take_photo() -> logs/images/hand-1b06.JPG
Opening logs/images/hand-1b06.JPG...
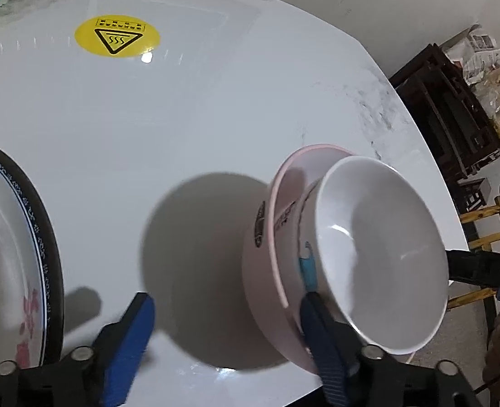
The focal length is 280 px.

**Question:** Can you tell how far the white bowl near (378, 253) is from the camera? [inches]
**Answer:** 7.5

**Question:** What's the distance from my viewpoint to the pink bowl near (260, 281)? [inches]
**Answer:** 5.0

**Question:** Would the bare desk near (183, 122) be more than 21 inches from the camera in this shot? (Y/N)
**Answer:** N

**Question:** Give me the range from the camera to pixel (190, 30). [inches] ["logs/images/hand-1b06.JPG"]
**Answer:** 12.0

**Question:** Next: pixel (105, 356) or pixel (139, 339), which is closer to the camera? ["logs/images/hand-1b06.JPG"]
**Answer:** pixel (105, 356)

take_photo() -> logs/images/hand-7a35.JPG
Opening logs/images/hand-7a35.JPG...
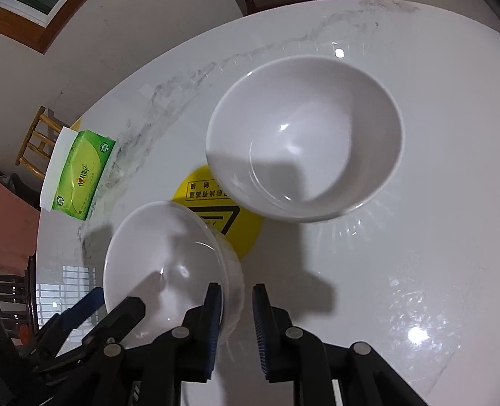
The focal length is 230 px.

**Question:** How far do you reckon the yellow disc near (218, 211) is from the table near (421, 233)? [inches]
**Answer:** 6.5

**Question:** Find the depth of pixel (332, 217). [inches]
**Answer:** 3.8

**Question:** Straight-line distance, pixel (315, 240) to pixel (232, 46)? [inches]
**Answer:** 10.8

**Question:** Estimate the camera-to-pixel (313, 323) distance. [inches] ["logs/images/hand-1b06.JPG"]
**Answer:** 3.7

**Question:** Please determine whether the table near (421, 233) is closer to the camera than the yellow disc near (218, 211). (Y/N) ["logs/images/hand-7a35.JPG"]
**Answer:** Y

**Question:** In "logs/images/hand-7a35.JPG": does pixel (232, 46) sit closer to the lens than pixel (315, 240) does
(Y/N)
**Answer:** N

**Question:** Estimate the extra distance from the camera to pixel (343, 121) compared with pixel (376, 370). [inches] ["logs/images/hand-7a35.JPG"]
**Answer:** 4.5

